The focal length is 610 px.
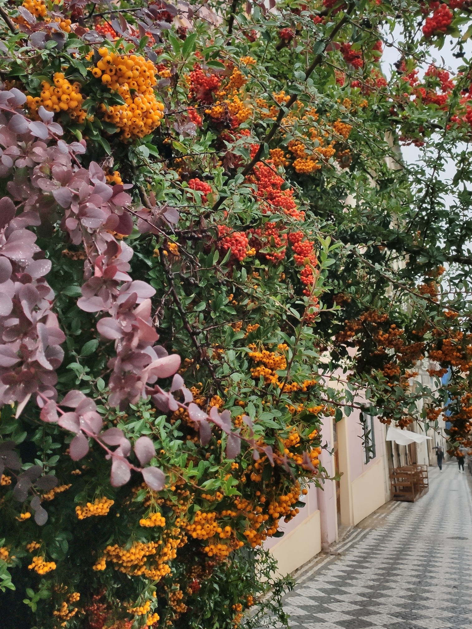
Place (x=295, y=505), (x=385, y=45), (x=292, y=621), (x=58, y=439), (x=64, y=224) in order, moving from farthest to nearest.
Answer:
(x=292, y=621), (x=385, y=45), (x=295, y=505), (x=58, y=439), (x=64, y=224)

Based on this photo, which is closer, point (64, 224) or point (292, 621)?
point (64, 224)

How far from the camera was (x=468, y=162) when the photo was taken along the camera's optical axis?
11.9ft

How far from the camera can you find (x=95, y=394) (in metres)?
1.49

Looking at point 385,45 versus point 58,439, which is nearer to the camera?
point 58,439

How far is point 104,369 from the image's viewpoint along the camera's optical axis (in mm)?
1507

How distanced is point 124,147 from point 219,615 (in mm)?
1997

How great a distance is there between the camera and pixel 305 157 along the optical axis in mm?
3370

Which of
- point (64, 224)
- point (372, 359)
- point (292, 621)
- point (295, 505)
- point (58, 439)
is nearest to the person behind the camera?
point (64, 224)

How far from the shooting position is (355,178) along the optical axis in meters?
3.85

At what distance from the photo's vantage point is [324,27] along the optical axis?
230cm

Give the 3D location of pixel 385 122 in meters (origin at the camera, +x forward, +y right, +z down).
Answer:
(4.06, 1.03, -1.32)

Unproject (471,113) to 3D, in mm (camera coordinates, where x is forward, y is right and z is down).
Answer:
(2917, 1174, -1000)

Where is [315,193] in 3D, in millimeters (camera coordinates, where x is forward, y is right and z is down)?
(3829, 511, -776)

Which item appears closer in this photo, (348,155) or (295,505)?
(295,505)

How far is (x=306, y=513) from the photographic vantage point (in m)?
8.74

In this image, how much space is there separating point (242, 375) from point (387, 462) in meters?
17.2

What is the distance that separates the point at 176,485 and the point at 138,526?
164 mm

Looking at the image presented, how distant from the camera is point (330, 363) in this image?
3596mm

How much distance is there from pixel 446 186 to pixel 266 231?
1.86 metres

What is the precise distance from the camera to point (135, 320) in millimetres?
1002

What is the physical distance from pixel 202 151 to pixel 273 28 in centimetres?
113

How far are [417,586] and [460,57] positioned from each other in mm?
6381
